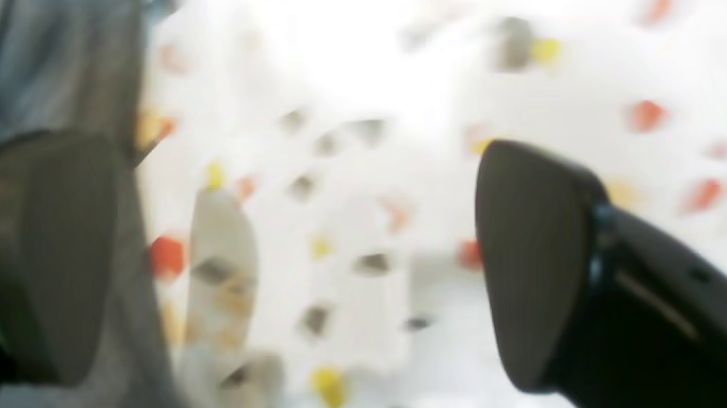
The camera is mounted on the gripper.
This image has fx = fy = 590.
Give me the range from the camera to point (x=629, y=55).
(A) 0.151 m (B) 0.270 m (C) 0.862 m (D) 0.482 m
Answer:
A
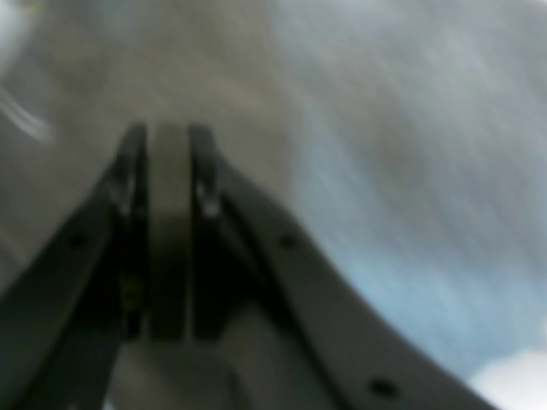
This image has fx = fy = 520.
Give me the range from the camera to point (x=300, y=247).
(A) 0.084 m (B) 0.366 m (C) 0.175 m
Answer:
A
